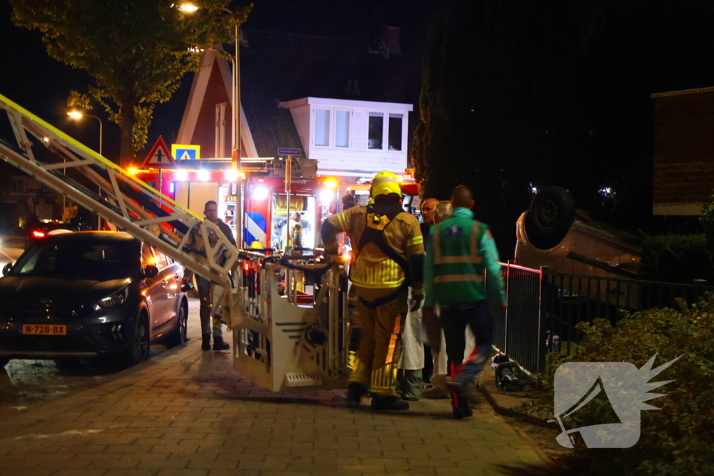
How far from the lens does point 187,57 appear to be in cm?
2202

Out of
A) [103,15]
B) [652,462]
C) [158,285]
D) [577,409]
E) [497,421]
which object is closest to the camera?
[652,462]

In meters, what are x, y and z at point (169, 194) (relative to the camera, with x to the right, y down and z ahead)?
(-5.09, -1.17, 21.06)

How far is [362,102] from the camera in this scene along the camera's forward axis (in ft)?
111

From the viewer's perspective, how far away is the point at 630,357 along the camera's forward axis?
539 cm

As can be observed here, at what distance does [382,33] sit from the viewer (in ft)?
127

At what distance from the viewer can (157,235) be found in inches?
343

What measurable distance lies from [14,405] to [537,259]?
8.80 metres

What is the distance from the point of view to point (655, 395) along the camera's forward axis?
4.98m

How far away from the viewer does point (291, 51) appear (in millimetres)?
37156

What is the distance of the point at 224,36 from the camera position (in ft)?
68.6

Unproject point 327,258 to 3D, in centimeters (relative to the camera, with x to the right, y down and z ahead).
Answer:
(-27, 19, 718)

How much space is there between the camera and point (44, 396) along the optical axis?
24.7 ft

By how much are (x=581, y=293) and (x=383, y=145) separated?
2689 cm

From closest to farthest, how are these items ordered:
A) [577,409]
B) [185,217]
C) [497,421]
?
[577,409] → [497,421] → [185,217]

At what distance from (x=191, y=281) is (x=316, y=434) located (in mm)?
4747

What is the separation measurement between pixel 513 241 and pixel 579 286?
39.5 ft

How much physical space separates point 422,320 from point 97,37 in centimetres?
1414

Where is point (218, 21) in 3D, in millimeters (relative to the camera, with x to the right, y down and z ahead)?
(-3716, -5823, 20859)

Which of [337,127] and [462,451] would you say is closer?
[462,451]

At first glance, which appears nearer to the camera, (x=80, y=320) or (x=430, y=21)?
(x=80, y=320)

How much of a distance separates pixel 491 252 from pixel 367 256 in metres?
1.08
